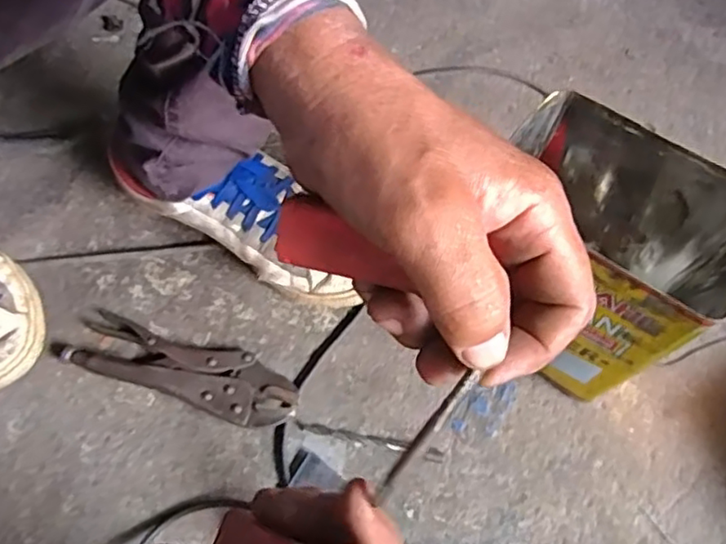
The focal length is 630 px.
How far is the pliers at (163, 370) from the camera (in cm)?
55.7
